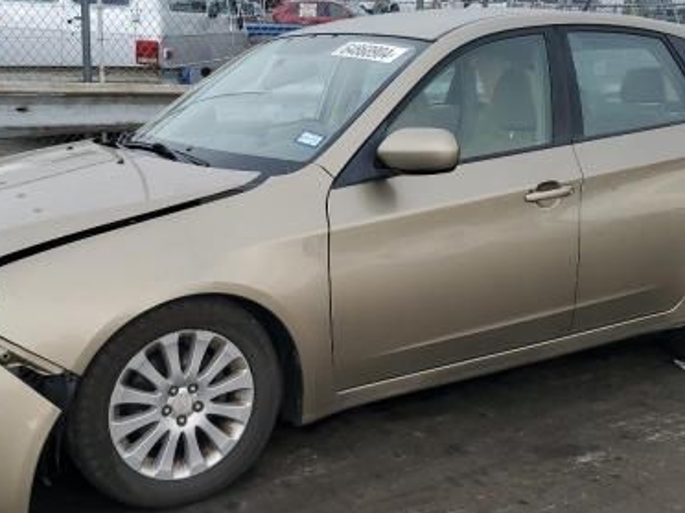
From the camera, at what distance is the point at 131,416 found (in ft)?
10.1

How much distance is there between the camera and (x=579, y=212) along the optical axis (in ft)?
13.1

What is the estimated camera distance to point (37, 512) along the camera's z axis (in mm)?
3172

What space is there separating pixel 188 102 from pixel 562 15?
1.64 meters

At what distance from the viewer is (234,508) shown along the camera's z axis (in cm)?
326

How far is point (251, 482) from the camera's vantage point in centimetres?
345

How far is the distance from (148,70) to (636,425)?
590 centimetres

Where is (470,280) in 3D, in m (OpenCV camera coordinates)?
(0.47, 0.09, 3.71)

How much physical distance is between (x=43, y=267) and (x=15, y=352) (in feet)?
0.88

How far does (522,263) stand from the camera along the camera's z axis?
3.85 meters

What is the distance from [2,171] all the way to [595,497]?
247 cm

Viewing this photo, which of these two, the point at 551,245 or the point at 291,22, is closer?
the point at 551,245

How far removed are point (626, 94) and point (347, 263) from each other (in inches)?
66.4

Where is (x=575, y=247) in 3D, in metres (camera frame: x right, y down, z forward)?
(0.92, -0.04, 4.00)

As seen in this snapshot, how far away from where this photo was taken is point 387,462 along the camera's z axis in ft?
12.0

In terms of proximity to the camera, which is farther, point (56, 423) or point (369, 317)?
point (369, 317)

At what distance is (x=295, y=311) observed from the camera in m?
3.30

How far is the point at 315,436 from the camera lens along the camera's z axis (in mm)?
3855

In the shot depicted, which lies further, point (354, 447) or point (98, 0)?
point (98, 0)

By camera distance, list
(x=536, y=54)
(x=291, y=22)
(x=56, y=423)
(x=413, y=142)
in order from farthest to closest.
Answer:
(x=291, y=22), (x=536, y=54), (x=413, y=142), (x=56, y=423)

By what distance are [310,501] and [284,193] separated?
41.4 inches

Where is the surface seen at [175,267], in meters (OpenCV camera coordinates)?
(-0.52, 0.03, 3.05)

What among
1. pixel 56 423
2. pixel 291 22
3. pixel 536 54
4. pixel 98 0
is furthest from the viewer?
pixel 291 22
